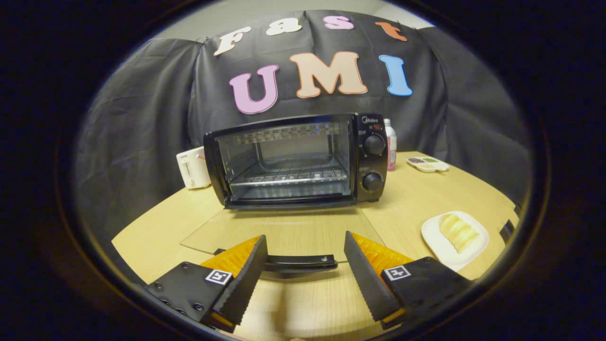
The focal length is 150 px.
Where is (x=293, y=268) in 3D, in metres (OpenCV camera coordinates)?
(-0.015, 0.124, 0.151)

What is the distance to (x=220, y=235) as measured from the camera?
247 mm

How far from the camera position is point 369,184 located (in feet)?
0.890

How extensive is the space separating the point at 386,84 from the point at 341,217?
0.789 meters

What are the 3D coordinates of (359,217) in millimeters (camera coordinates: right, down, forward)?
(101, 90, 276)

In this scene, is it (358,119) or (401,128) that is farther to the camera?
(401,128)

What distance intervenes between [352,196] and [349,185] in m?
0.026

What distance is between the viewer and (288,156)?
0.492 metres

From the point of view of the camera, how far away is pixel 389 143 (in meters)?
0.459

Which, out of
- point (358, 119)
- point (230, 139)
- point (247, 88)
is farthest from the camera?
point (247, 88)

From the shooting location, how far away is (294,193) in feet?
1.068

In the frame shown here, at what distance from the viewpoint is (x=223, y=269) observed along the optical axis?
0.240 feet

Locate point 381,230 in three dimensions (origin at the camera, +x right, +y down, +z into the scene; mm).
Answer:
(128, 106, 228)

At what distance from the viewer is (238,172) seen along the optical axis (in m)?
0.352

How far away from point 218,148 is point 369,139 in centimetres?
28.8

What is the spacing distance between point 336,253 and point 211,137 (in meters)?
0.324

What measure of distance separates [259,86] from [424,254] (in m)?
0.961

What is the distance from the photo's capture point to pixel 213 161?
0.278m

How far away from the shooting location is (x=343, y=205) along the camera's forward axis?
290mm

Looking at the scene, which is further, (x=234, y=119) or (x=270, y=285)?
(x=234, y=119)

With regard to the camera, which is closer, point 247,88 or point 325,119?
point 325,119

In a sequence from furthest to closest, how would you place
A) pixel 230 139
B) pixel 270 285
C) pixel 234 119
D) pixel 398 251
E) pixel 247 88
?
pixel 234 119 → pixel 247 88 → pixel 230 139 → pixel 398 251 → pixel 270 285
